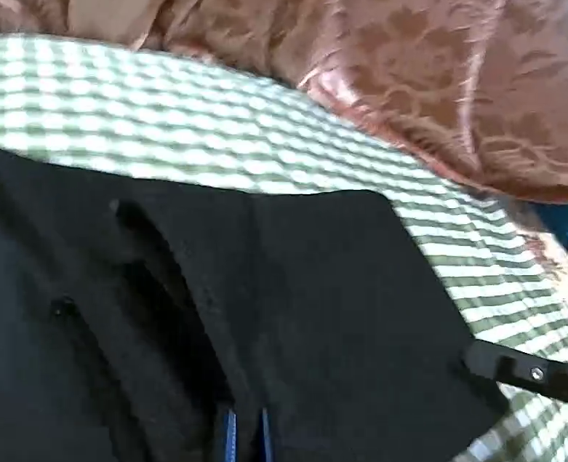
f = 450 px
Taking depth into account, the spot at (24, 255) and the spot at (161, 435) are 10.0 centimetres apart.
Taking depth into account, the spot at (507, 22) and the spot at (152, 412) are 63.0 centimetres apart.
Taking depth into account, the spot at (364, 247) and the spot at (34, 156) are 22.2 centimetres apart.
